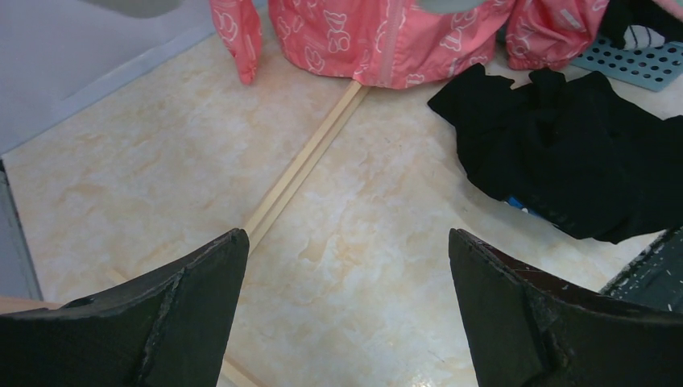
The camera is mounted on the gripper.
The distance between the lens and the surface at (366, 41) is 19 in.
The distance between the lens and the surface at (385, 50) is 18 in.
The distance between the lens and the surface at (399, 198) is 18 in.
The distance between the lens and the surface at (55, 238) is 19 in.
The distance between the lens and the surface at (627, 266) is 16 in.
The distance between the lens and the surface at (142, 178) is 21 in.
